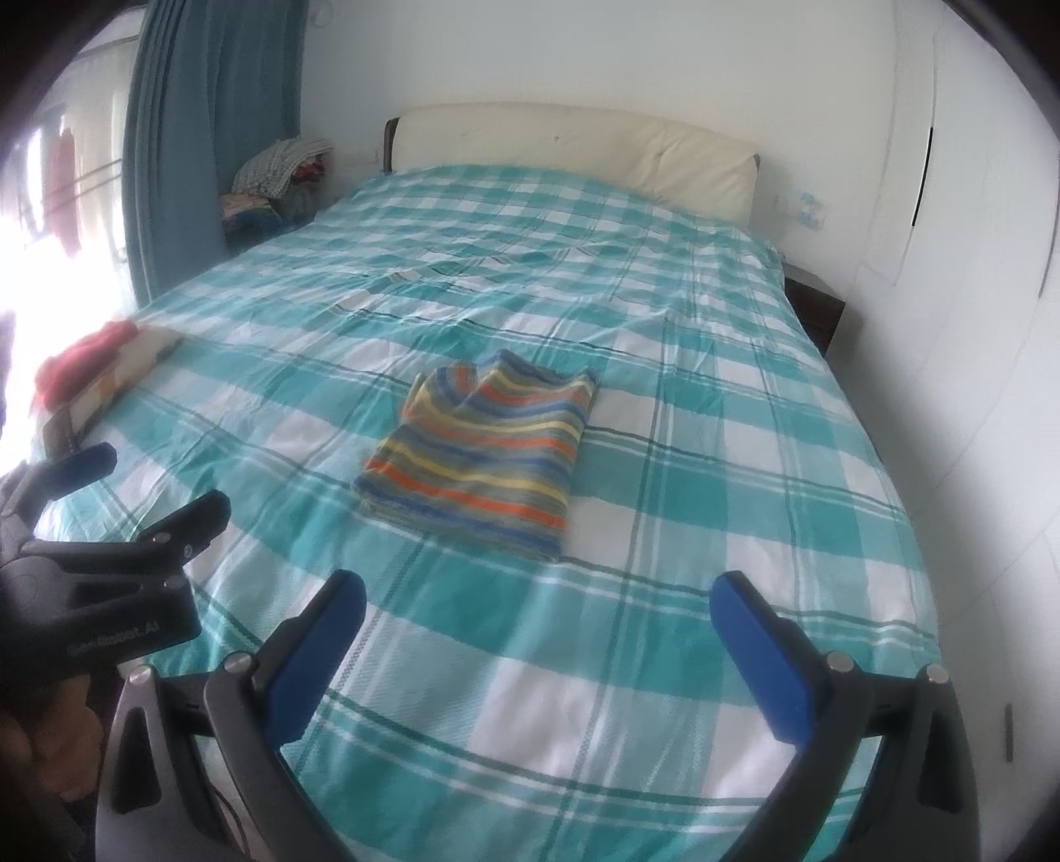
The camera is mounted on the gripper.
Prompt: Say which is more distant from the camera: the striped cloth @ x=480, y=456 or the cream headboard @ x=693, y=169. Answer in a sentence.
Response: Of the two, the striped cloth @ x=480, y=456 and the cream headboard @ x=693, y=169, the farther is the cream headboard.

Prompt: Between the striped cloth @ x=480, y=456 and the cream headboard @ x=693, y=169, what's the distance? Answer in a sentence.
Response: The direct distance between the striped cloth @ x=480, y=456 and the cream headboard @ x=693, y=169 works out to 156 cm.

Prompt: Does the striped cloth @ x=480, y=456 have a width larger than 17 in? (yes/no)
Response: No.

